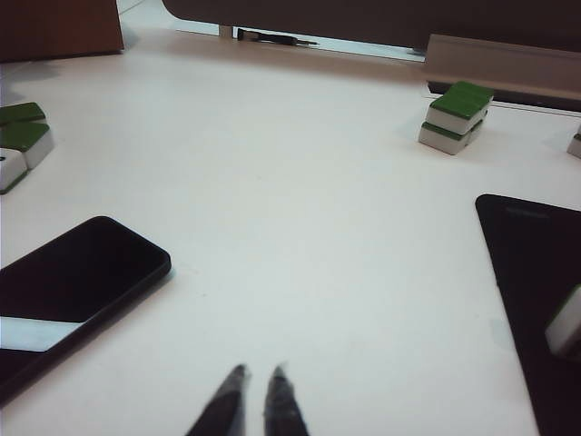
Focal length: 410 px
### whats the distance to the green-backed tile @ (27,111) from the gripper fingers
398 mm

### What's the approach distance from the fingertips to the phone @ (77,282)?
130 mm

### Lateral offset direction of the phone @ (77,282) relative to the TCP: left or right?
left

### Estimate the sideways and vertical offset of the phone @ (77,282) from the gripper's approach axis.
left by 122 mm and down by 72 mm

